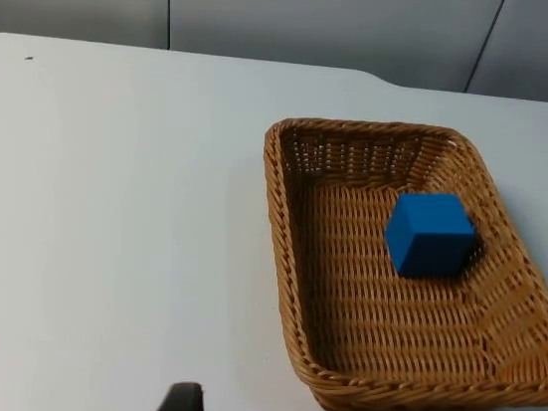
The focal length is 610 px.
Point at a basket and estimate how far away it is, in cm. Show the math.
Pixel: (381, 342)
Edge pixels: (277, 272), (528, 255)
Span in the image = sqrt((528 - 277)**2 + (272 - 255)**2) = 252 px
Real span ~ 19.9 cm
Distance = focal length * real span / span in the image = 610 * 19.9 / 252 = 48.2 cm
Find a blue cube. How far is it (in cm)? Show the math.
Pixel: (430, 234)
Edge pixels: (386, 235), (475, 235)
Span in the image = 475 - 386 = 89 px
Real span ~ 7.6 cm
Distance = focal length * real span / span in the image = 610 * 7.6 / 89 = 52.1 cm
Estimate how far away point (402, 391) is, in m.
0.387
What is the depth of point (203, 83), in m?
0.725
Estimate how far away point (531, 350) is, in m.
0.448
